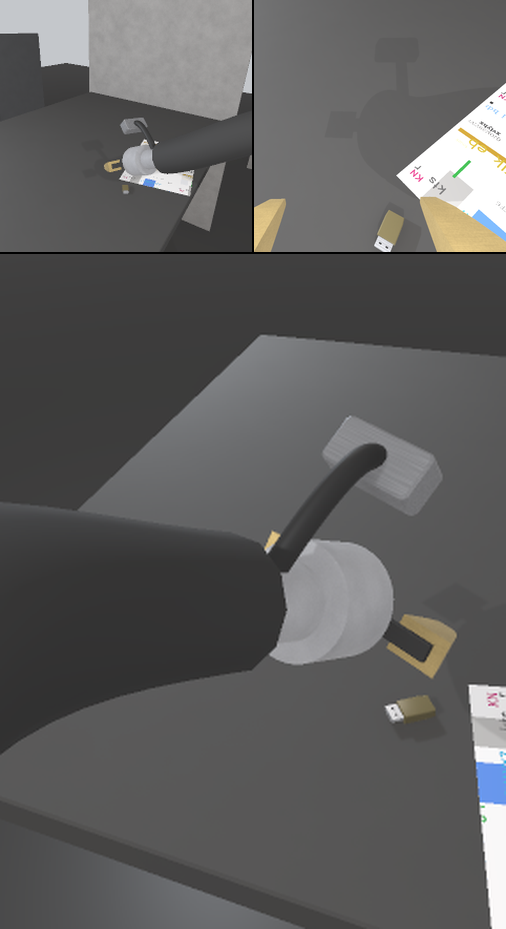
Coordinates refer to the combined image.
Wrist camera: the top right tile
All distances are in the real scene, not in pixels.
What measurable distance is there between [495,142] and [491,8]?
0.347 metres

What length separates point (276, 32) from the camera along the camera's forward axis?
401 millimetres

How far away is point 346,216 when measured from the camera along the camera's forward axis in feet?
0.618

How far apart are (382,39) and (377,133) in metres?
0.220

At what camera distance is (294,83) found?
0.302 m

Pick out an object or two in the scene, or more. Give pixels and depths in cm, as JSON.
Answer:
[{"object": "plug", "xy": [389, 231], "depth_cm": 17.6}]

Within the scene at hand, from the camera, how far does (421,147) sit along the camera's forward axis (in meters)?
0.238

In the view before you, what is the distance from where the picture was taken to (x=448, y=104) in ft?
0.916

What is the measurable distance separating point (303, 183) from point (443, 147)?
0.164 metres

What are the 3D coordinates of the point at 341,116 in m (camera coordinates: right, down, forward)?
(-0.053, -0.013, 0.264)

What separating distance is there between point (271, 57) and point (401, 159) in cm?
30.6

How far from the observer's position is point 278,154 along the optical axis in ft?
0.740

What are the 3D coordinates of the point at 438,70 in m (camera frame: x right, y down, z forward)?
(0.089, -0.087, 0.322)

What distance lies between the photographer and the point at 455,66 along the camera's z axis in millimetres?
328

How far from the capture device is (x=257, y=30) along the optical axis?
16.07 inches

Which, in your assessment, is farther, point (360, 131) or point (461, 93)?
point (461, 93)

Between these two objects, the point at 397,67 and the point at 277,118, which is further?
the point at 397,67
